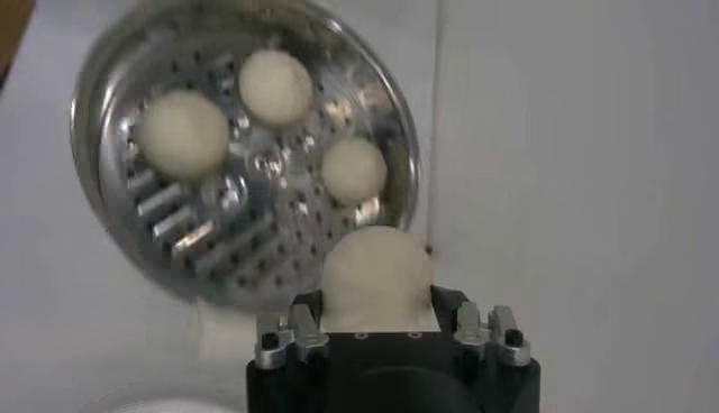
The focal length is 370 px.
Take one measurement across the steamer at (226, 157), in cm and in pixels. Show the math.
Real size ~ 29.8 cm
Edges: (73, 157), (419, 157)
Size in pixels = 419 - 73 = 346 px
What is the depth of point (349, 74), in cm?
41.4
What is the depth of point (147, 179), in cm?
33.6
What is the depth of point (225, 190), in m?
0.367
